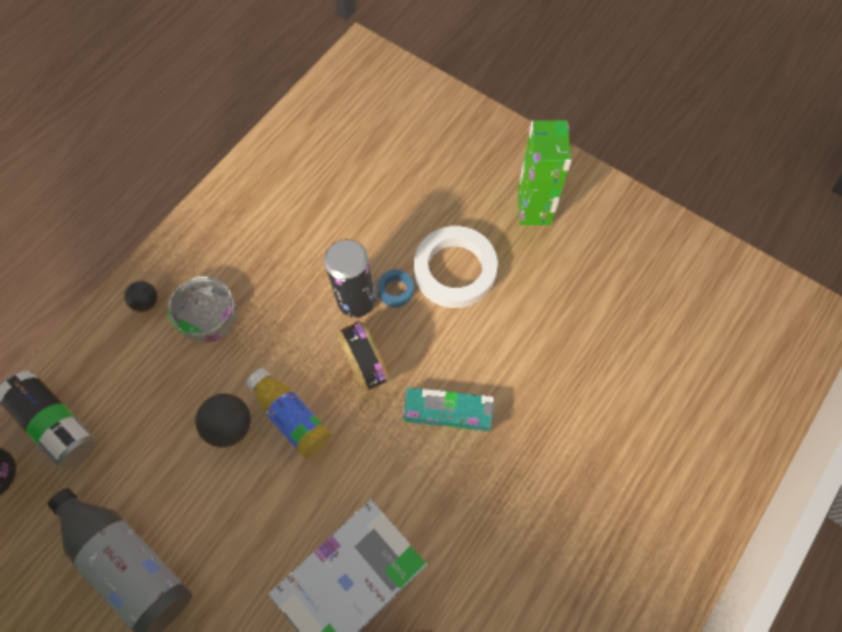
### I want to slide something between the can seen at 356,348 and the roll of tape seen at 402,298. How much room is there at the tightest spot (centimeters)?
5.5

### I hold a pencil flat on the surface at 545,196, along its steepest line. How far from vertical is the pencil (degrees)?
0

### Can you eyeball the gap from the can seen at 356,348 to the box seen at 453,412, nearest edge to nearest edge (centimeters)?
2.6

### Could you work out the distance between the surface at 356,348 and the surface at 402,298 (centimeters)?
12.5

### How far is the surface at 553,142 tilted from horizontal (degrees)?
0

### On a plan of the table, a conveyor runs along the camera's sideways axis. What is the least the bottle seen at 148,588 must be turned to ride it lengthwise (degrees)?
42

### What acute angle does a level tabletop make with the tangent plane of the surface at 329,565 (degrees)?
0

